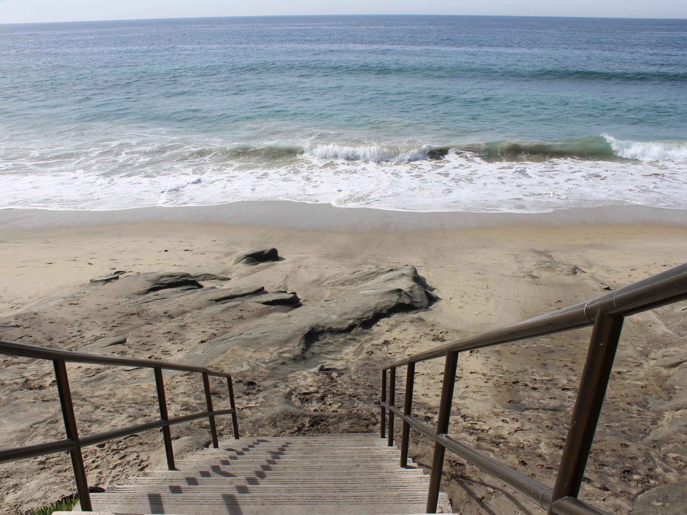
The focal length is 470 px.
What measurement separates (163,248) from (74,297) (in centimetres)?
322

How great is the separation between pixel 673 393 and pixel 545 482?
2.30m

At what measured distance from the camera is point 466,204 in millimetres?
12875

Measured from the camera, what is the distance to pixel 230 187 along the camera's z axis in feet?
47.3

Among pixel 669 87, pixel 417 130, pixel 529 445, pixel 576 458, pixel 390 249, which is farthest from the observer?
pixel 669 87

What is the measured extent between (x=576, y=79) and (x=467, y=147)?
2094 centimetres

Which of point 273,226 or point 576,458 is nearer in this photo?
point 576,458

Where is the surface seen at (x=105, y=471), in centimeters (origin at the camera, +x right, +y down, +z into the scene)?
(-164, 148, 322)

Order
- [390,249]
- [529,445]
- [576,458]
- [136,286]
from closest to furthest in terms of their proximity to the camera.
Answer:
[576,458], [529,445], [136,286], [390,249]

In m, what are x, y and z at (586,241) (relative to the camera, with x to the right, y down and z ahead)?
(5.31, -0.35, 10.43)

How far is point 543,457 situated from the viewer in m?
3.29

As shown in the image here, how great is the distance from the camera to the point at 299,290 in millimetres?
8144

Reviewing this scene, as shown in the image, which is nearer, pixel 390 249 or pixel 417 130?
pixel 390 249

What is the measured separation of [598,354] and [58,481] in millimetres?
3265

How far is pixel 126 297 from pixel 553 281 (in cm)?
701

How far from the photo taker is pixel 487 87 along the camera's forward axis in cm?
3075

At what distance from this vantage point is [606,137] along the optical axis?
1987 centimetres

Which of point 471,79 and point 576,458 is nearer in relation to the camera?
point 576,458

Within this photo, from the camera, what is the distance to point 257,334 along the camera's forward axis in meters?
5.91

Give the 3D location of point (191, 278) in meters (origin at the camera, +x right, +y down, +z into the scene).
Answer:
(-2.59, 0.35, 7.99)

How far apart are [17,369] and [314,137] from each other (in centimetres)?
1702

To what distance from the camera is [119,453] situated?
11.4ft

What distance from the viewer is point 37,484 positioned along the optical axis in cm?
289
